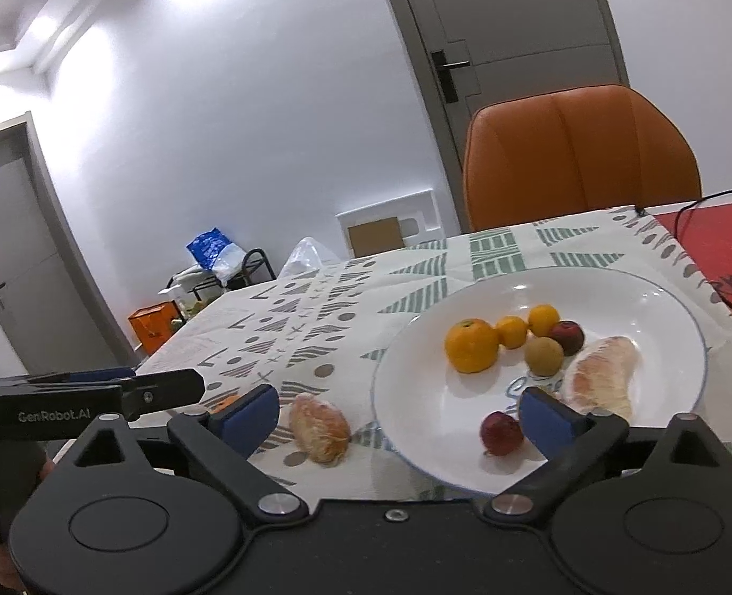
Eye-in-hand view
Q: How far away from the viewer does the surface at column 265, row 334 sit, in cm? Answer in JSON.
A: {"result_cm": 46.1}
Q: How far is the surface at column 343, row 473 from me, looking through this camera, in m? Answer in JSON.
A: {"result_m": 0.235}
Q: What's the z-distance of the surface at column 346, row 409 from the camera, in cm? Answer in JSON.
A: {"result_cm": 28.8}
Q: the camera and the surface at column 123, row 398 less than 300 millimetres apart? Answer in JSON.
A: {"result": true}
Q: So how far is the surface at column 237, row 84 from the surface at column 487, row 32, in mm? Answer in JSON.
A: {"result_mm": 1159}
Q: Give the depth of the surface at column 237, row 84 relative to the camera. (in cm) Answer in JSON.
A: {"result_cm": 164.0}
